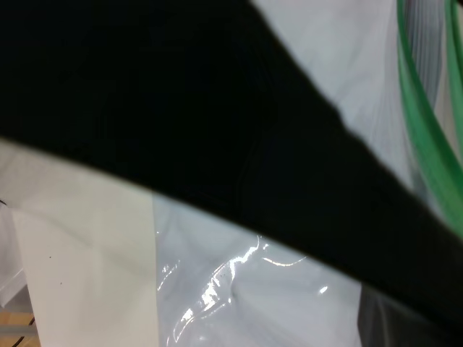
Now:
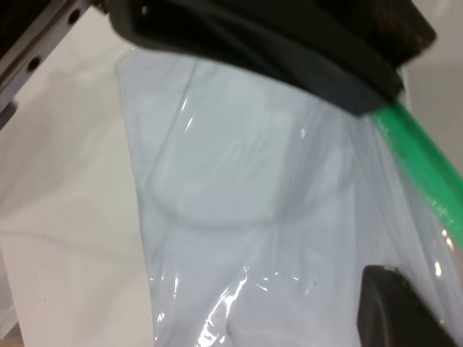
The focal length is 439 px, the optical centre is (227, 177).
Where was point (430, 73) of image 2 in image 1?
out of view
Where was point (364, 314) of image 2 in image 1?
on the gripper
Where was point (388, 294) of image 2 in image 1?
on the gripper
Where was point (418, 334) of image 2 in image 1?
on the gripper
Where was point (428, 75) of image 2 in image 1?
out of view
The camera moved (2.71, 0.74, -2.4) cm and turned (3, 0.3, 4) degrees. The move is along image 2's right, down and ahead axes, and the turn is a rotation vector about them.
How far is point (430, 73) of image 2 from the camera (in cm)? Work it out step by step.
Match in image 1: out of view, so can't triangulate
Depth ≈ 20.7 cm
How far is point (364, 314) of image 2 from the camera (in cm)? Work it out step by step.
Match in image 1: it moves with the camera, so can't triangulate
Depth ≈ 11.8 cm
